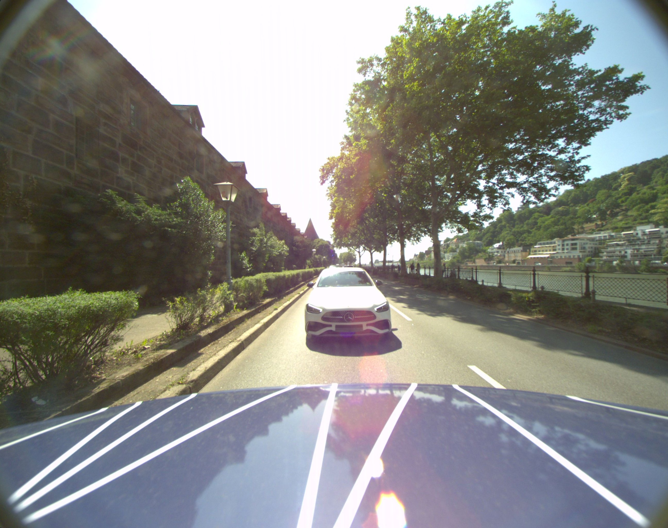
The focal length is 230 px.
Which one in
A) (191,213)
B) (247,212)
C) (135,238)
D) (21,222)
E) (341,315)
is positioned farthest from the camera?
(247,212)

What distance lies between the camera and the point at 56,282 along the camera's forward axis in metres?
6.54

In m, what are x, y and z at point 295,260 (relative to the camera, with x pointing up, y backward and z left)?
(1.15, -40.98, 6.96)

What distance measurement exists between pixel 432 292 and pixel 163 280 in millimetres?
13142

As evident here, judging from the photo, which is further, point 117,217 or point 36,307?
point 117,217

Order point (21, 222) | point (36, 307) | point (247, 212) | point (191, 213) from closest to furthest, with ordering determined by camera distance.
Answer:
1. point (36, 307)
2. point (21, 222)
3. point (191, 213)
4. point (247, 212)

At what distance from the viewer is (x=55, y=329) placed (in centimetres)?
211

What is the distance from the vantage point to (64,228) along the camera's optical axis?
6136 millimetres

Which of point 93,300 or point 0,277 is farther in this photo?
point 93,300

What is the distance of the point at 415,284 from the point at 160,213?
15.9 meters

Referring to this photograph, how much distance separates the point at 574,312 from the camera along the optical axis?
19.2 ft

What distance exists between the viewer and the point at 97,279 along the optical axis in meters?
6.76

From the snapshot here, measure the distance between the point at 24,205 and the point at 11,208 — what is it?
0.23 m

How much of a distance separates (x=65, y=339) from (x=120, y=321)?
0.54 meters

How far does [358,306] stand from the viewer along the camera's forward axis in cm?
474

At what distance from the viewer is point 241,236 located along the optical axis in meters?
19.5

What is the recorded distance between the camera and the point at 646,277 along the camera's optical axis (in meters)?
7.56

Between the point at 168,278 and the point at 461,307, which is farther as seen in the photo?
the point at 461,307

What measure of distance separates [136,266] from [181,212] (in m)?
3.00

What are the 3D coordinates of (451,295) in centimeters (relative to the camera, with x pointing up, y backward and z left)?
(-145, -1201, -597)

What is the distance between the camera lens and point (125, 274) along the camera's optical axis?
7.12m

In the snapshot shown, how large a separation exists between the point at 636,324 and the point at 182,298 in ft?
44.2

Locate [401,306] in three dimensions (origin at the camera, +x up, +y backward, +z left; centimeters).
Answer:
(-157, -931, -263)
